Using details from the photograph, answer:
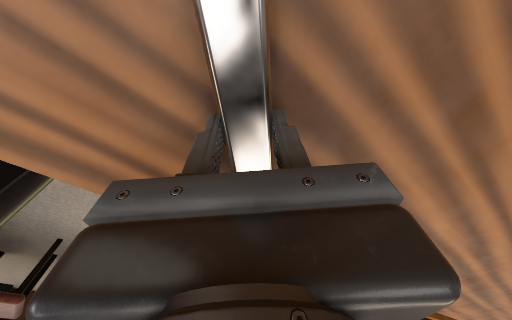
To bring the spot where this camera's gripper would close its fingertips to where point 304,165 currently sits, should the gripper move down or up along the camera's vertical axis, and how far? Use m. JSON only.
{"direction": "down", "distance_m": 0.035}

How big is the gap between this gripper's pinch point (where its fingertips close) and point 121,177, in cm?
15.3

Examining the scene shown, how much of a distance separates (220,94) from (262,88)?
28 millimetres

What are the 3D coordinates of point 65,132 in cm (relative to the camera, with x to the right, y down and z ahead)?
(-16.8, -2.4, 16.8)

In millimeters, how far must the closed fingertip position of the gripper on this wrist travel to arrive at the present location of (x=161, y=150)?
90

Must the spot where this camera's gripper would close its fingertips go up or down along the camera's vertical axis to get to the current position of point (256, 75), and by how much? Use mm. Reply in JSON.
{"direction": "up", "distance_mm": 21}

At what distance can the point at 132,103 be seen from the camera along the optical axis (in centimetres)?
15.4

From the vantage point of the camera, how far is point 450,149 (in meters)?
0.20

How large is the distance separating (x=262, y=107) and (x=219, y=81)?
0.03 m

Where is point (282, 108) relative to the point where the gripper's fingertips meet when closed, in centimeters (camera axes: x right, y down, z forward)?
(3.0, -1.1, 0.0)

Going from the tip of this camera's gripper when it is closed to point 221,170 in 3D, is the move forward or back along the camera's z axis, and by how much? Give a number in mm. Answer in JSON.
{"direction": "forward", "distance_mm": 43}

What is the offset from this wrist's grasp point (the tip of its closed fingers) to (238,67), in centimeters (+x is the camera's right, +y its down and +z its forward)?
(-0.3, -2.4, -4.4)

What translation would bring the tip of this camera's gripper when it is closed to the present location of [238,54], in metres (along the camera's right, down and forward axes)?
(-0.003, -0.030, -0.048)

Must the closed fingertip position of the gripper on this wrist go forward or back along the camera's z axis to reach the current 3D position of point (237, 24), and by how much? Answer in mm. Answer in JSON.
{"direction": "back", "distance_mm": 58}

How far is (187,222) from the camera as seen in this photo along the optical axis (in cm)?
6.2

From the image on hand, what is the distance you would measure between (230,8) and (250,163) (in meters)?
0.11

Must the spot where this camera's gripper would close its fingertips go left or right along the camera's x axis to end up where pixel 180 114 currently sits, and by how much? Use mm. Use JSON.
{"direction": "left", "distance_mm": 56}

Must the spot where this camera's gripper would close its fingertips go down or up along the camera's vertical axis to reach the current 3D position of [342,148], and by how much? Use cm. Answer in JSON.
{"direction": "down", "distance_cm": 2.1}

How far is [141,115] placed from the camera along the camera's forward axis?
0.527ft

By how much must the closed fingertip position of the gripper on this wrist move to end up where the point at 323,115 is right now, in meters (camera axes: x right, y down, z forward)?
(0.066, -0.007, 0.006)
